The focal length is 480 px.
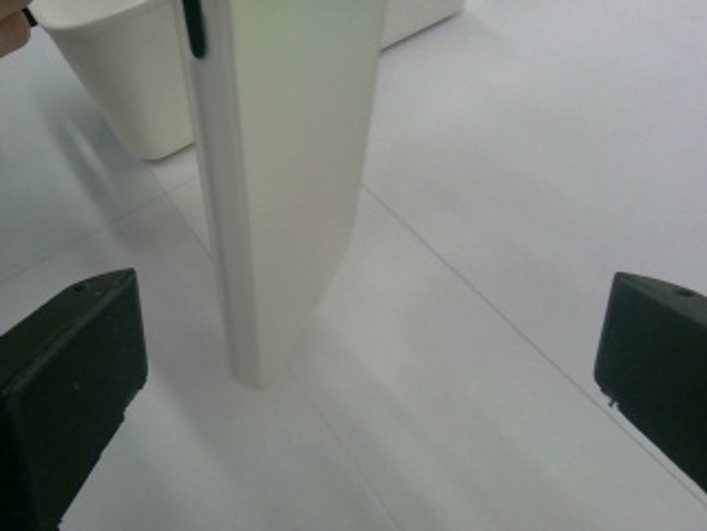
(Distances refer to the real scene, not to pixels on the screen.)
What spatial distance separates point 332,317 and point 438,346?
1.97 inches

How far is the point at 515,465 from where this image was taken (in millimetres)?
188

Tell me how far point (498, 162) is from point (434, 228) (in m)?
0.060

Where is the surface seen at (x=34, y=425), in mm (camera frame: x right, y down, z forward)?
(-41, 20, 58)

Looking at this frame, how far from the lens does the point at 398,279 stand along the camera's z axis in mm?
236

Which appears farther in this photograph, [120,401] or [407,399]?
[407,399]

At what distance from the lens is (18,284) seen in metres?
0.247

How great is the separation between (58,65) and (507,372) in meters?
0.384

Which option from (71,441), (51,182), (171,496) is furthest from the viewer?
(51,182)

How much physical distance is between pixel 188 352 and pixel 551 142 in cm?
22.8

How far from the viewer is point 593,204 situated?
0.255 m

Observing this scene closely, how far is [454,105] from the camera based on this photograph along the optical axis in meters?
0.303

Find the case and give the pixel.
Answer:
(288, 167)

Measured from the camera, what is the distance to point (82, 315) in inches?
2.83

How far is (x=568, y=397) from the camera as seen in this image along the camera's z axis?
0.201 metres

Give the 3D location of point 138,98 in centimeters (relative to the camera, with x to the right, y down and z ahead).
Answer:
(-11.4, -8.8, 24.5)

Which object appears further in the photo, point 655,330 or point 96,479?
point 96,479

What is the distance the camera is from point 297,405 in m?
0.205
